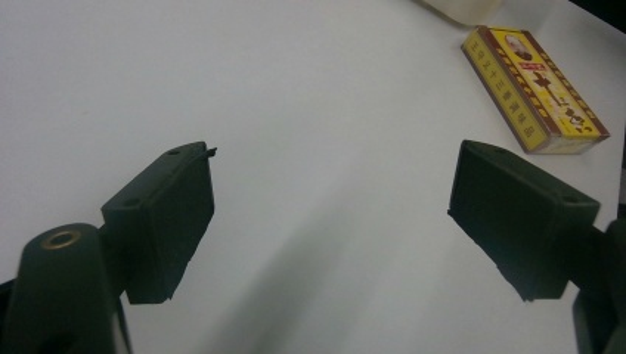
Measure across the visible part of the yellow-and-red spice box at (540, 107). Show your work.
Real size ≈ 12.7 cm
Endpoints: (477, 27), (575, 152)
Apparent size = sqrt((575 - 477)^2 + (152 - 27)^2) = 159 px
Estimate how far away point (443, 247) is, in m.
0.173
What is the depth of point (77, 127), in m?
0.157
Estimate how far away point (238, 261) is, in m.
0.142
